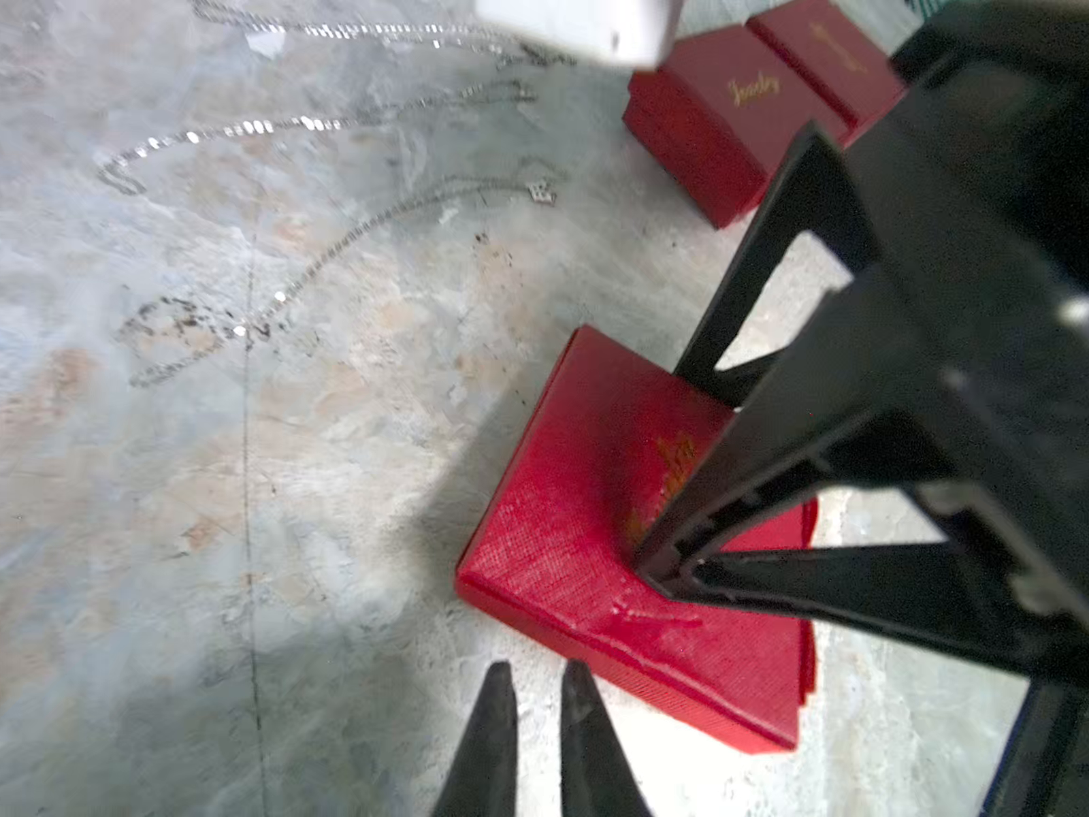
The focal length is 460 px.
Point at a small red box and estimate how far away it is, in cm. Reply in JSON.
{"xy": [719, 111], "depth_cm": 21.0}
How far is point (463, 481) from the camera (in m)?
0.154
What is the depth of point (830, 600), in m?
0.095
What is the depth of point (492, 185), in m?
0.206
